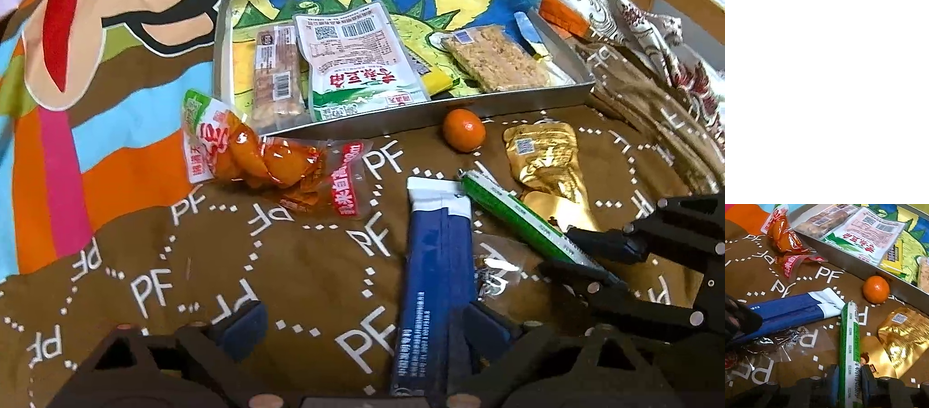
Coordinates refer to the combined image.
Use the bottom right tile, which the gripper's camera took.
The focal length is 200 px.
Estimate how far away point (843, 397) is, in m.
0.119
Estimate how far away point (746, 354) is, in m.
0.148
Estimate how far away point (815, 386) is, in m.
0.098
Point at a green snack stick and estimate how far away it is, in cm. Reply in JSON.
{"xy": [850, 340], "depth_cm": 16.4}
